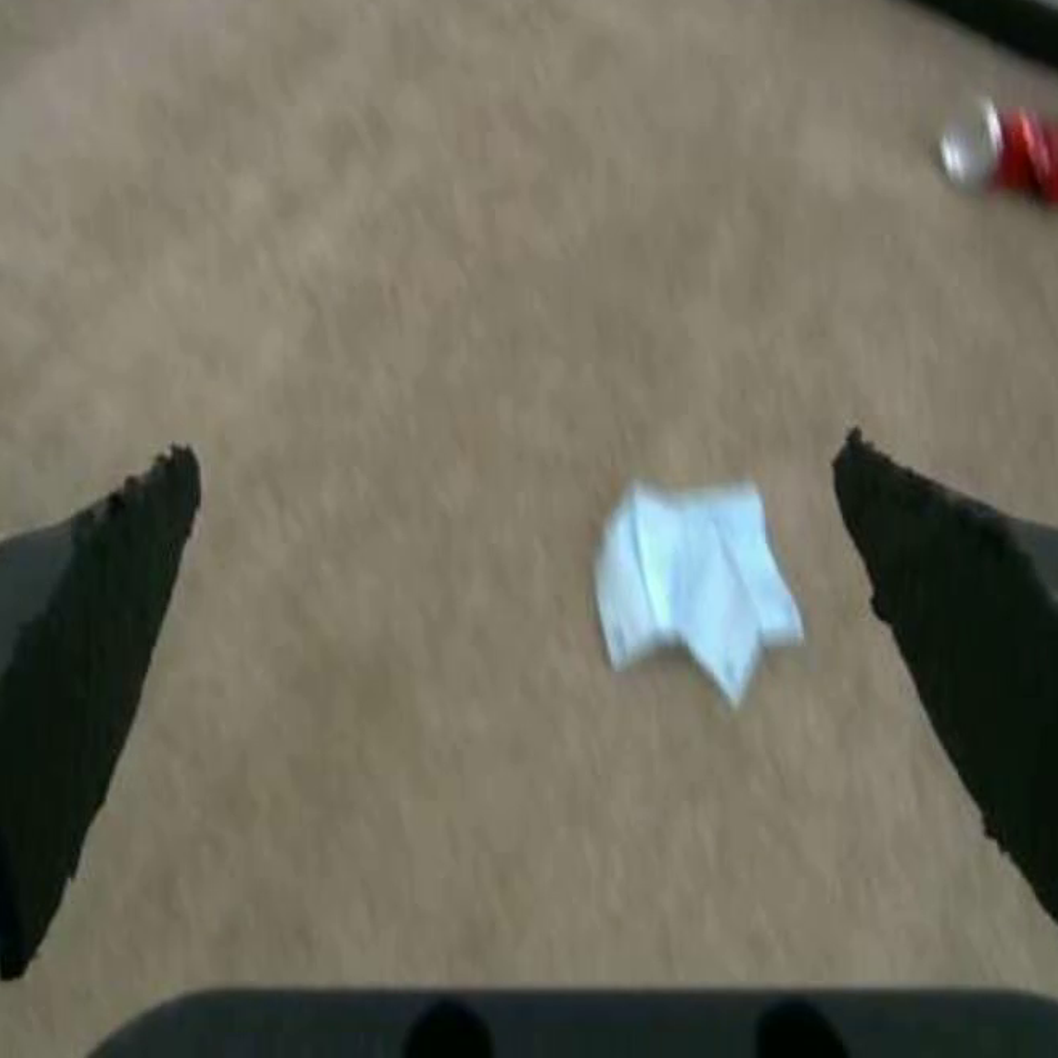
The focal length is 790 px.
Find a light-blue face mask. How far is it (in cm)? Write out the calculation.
Location: (698, 582)
Edge pixels: (595, 595), (790, 592)
Apparent size = √((790 − 595)² + (595 − 592)²) = 195 px
Real size ≈ 12.3 cm
Distance from the camera = focal length × real size ÷ apparent size = 790 × 12.3 ÷ 195 = 49.8 cm
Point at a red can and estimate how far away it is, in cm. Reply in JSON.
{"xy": [1020, 156], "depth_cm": 73.1}
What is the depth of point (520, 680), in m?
0.43
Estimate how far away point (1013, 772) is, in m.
0.09
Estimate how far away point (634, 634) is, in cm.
44.5
